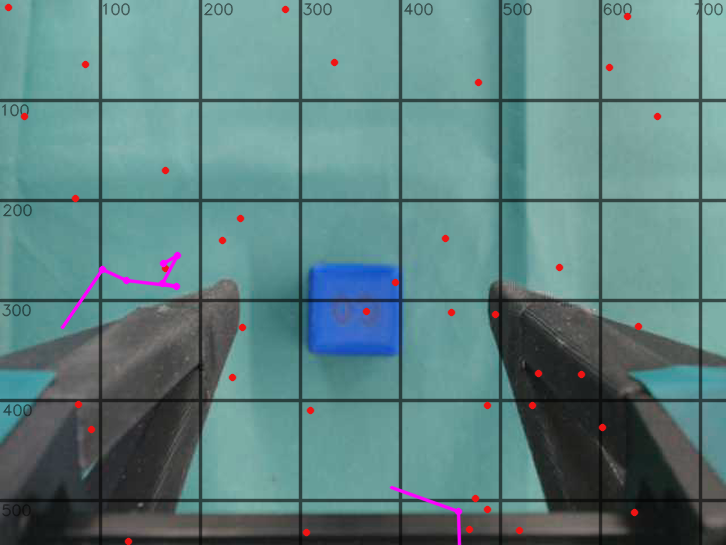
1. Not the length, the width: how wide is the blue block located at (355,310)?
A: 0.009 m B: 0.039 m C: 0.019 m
B
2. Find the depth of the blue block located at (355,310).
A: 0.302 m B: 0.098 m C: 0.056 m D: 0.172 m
A
